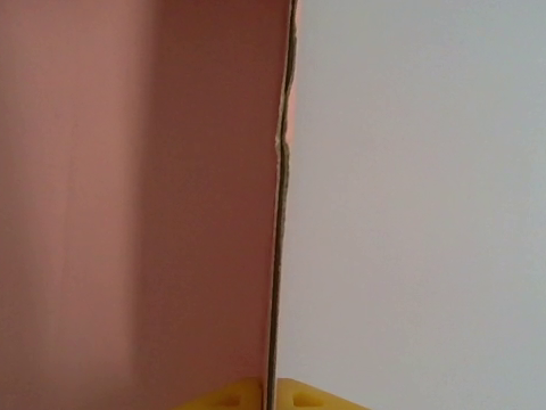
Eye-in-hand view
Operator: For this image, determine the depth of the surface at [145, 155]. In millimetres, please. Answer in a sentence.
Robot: That's 114 millimetres.
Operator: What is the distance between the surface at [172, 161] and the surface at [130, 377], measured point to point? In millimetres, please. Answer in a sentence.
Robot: They're about 59 millimetres apart.
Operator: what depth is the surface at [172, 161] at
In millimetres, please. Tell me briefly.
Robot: About 115 millimetres from the camera.
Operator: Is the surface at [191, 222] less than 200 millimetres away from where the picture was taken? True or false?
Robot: True.
